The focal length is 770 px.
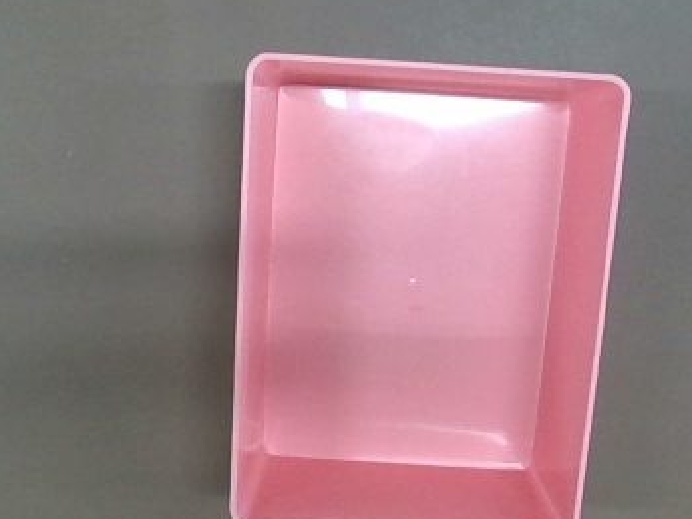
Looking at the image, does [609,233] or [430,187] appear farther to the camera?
[430,187]

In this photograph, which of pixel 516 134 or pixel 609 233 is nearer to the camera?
pixel 609 233

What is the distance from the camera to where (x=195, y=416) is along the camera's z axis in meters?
0.623

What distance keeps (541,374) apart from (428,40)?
273 millimetres

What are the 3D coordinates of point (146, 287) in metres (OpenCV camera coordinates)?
(-0.157, 0.022, 0.606)

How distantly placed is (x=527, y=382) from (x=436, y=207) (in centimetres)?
15.9

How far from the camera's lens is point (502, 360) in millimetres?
610

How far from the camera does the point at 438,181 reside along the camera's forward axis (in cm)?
58.7

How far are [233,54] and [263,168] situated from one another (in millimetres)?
92

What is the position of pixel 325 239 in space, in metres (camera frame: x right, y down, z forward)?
(-0.016, -0.015, 0.596)

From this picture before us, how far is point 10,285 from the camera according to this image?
1.994 ft

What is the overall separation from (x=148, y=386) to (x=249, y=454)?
10.8cm

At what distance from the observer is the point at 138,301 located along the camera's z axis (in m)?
0.608

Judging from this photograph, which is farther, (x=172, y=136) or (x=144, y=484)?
(x=144, y=484)

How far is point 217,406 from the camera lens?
62.1cm

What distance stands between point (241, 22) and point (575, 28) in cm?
24.6

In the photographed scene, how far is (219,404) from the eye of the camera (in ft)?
2.036

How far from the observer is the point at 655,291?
597 mm

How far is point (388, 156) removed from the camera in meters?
0.584

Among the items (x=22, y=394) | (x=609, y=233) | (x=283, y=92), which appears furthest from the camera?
(x=22, y=394)

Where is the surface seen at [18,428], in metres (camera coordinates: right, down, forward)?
(-0.268, 0.139, 0.628)

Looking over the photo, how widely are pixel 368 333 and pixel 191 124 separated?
0.692 ft

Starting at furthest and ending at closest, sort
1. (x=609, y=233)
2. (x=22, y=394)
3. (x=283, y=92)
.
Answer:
(x=22, y=394), (x=283, y=92), (x=609, y=233)
